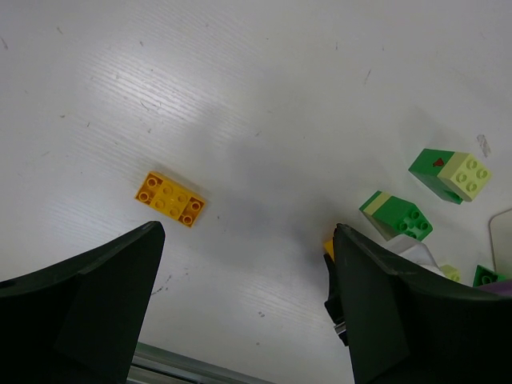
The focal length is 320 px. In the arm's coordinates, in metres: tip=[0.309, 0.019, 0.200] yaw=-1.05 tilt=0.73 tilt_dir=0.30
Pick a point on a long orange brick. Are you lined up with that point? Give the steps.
Long orange brick: at (170, 200)
Where the gripper would land if lowered vertically: (218, 179)
Error right in the image ≈ -0.049 m
Error up in the image ≈ -0.017 m
Image right, in the arm's axes = (cos(yaw), sin(yaw)) = (cos(-1.05), sin(-1.05)) = (0.498, -0.867)
Image up, in the arm's axes = (-sin(yaw), cos(yaw)) = (0.867, 0.498)
Move = error right · image right + error up · image up = -0.049 · (0.498, -0.867) + (-0.017) · (0.867, 0.498) = (-0.039, 0.034) m
New position = tip + move = (0.309, 0.019) + (-0.039, 0.034) = (0.270, 0.053) m
Distance to move = √((-0.039)² + 0.034²) = 0.052 m
Lined up (within 0.02 m)? 0.052 ≥ 0.02, so no
